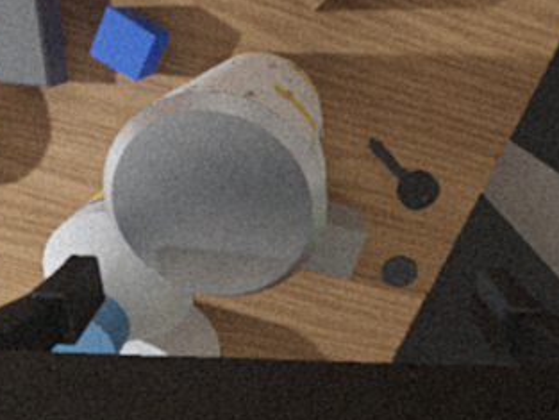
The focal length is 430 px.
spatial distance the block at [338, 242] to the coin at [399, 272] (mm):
62
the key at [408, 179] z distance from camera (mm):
238
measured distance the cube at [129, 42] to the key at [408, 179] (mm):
159
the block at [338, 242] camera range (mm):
227
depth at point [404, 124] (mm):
228
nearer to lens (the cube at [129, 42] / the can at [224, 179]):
can
